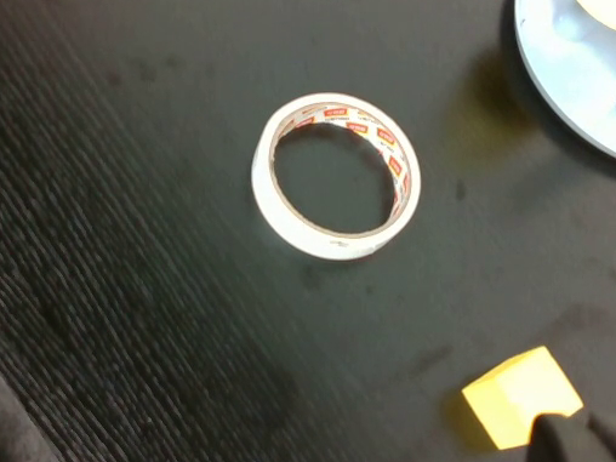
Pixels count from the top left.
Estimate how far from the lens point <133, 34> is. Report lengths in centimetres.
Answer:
Roughly 39.1 centimetres.
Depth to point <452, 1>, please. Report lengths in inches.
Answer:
I'd say 18.2 inches.
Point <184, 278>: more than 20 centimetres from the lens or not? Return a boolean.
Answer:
True
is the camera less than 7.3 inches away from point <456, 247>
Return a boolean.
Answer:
False
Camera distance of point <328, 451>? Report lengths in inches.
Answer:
Approximately 13.5 inches.
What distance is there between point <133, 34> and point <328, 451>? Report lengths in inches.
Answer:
Somewhere around 9.3 inches.
